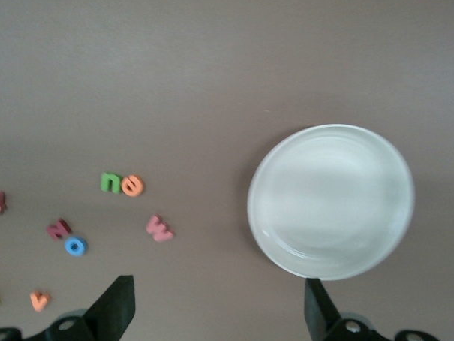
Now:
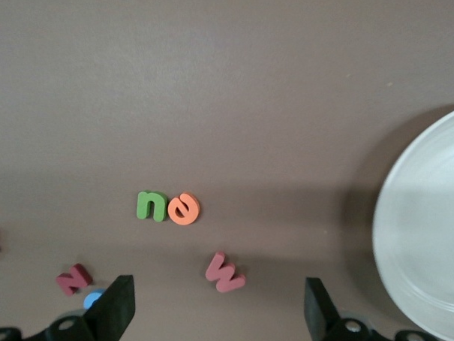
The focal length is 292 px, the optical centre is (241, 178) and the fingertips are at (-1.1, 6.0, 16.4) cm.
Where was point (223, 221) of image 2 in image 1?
[158, 194]
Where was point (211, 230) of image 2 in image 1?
[150, 200]
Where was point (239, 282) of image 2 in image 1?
[169, 235]
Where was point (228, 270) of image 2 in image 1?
[161, 227]
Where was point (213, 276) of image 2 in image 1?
[151, 230]
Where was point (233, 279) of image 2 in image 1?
[165, 233]
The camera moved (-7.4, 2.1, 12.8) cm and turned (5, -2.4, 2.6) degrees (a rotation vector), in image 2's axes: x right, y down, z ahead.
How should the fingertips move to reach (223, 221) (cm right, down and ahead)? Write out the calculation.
In image 1: (158, 194)
Lens distortion: small
Corrected for the turn = (158, 194) rotated by (-5, 2.4, -2.6) degrees = (172, 223)
Shift in x = 172 - 223 = -51 px
Pixels from centre = 172 - 241 = -69 px
Depth = (focal length * move right - pixels from centre * move ahead) / shift = (292 * (-7.4) - (-69) * 12.8) / (-51) = (-2160.8 - (-883.2)) / (-51) = -1277.6 / (-51) = 25.1 cm
Right of the camera = (x - centre x) * depth / focal length = (223 - 241) * 25.1 / 292 = -1.5 cm
Down from the camera = (y - centre y) * depth / focal length = (221 - 178) * 25.1 / 292 = 3.7 cm
From the fingertips = (right, down, depth) - fingertips = (-1.5, 3.7, 25.1) - (-1.1, 6.0, 16.4) = (-0.4, -2.3, 8.7) cm
Between the fingers? no
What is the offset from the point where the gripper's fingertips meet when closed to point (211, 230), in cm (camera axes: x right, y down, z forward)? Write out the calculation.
In image 1: (150, 200)
Lens distortion: small
Corrected for the turn = (150, 200) rotated by (-5, 2.4, -2.6) degrees = (164, 229)
Shift in x = 164 - 211 = -47 px
Pixels from centre = 164 - 241 = -77 px
Depth = (focal length * move right - pixels from centre * move ahead) / shift = (292 * (-7.4) - (-77) * 12.8) / (-47) = (-2160.8 - (-985.6)) / (-47) = -1175.2 / (-47) = 25.0 cm
Right of the camera = (x - centre x) * depth / focal length = (211 - 241) * 25.0 / 292 = -2.6 cm
Down from the camera = (y - centre y) * depth / focal length = (230 - 178) * 25.0 / 292 = 4.5 cm
From the fingertips = (right, down, depth) - fingertips = (-2.6, 4.5, 25.0) - (-1.1, 6.0, 16.4) = (-1.5, -1.5, 8.6) cm
Between the fingers? no
